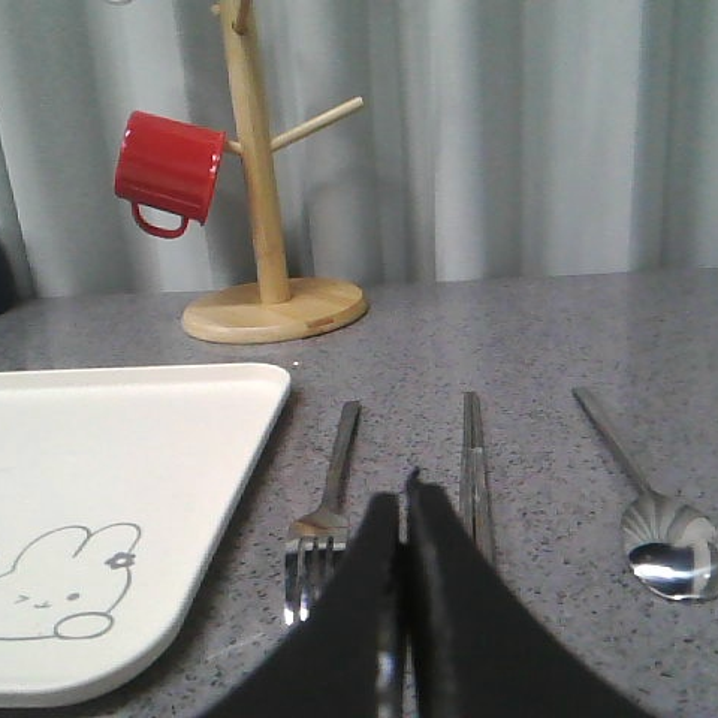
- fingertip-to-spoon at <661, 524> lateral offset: right 0.102 m
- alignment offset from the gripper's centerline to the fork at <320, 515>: left 0.034 m and down 0.099 m
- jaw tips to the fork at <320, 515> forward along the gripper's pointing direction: 0.156 m
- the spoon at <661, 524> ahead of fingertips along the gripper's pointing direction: 0.152 m
